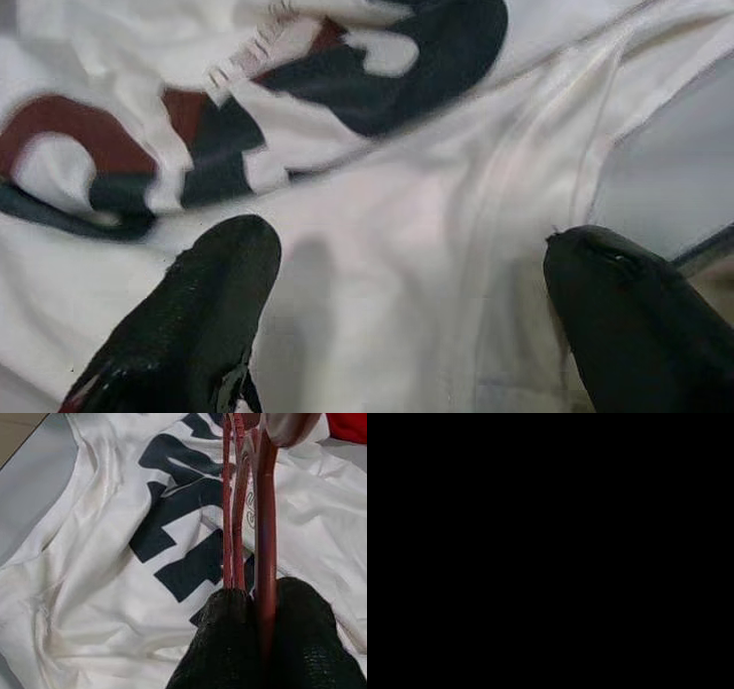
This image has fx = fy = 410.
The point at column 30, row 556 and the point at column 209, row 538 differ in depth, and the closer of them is the point at column 30, row 556.
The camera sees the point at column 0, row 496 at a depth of twenty-six centimetres.
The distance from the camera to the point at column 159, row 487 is thirty-two centimetres.
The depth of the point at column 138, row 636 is twenty-four centimetres.
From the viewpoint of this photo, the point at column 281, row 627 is seven centimetres away.
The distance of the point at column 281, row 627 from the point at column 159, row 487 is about twenty-five centimetres.
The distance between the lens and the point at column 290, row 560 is thirty-four centimetres.
